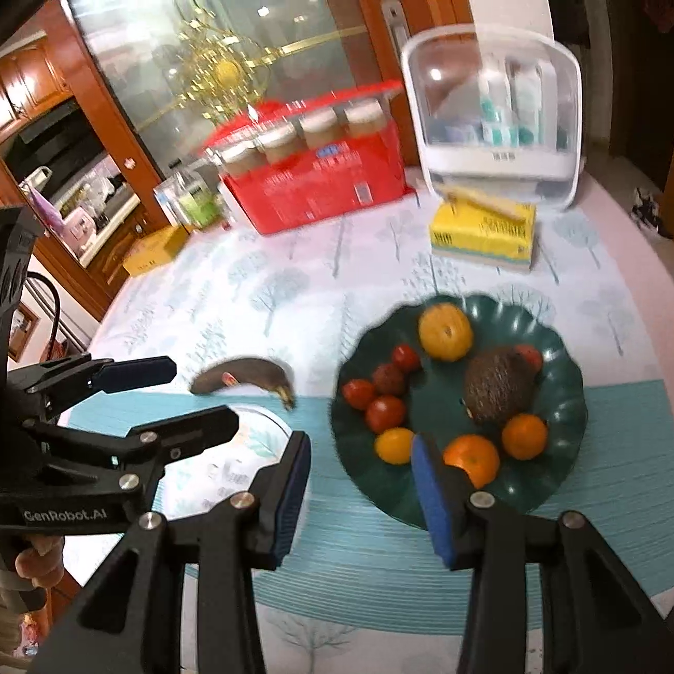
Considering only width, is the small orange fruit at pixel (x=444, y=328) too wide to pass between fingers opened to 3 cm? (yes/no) yes
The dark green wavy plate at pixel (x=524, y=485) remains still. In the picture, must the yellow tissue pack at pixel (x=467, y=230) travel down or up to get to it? down
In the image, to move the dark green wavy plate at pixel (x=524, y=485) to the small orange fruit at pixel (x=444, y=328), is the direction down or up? up
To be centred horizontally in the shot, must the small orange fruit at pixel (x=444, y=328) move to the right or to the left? left
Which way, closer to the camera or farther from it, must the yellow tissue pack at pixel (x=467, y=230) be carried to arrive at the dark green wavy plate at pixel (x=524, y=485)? closer
